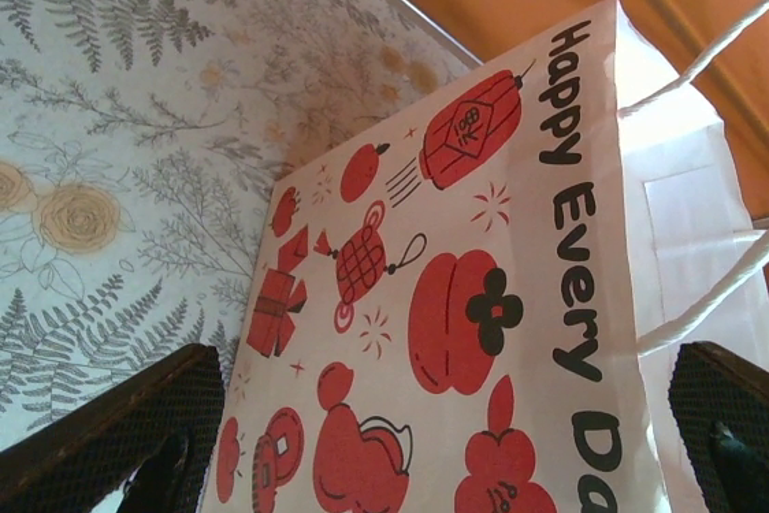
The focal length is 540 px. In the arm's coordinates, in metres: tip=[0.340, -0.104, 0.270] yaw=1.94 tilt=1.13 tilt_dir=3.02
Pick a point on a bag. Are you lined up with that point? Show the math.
Bag: at (439, 360)
Where the gripper would land, going straight down: (77, 417)
Gap right in the image ≈ 0.074 m
Gap up in the image ≈ 0.016 m
Image right, in the arm's axes = (cos(yaw), sin(yaw)) = (cos(1.94), sin(1.94)) = (-0.361, 0.933)
Image up, in the arm's axes = (-sin(yaw), cos(yaw)) = (-0.933, -0.361)
Move = gap right × image right + gap up × image up = 0.074 × (-0.361, 0.933) + 0.016 × (-0.933, -0.361) = (-0.042, 0.063) m
Goal = tip + move = (0.340, -0.104) + (-0.042, 0.063) = (0.298, -0.041) m
Distance to move = √((-0.042)² + 0.063²) = 0.076 m
Lined up (within 0.02 m)? 0.076 ≥ 0.02, so no
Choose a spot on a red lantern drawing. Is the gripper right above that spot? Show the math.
Red lantern drawing: at (472, 127)
Where the gripper would land, going straight down: (77, 417)
Gap right in the image ≈ 0.079 m
Gap up in the image ≈ 0.114 m
Image right, in the arm's axes = (cos(yaw), sin(yaw)) = (cos(1.94), sin(1.94)) = (-0.361, 0.933)
Image up, in the arm's axes = (-sin(yaw), cos(yaw)) = (-0.933, -0.361)
Move = gap right × image right + gap up × image up = 0.079 × (-0.361, 0.933) + 0.114 × (-0.933, -0.361) = (-0.135, 0.033) m
Goal = tip + move = (0.340, -0.104) + (-0.135, 0.033) = (0.205, -0.071) m
Distance to move = √((-0.135)² + 0.033²) = 0.139 m
Lined up (within 0.02 m)? 0.139 ≥ 0.02, so no
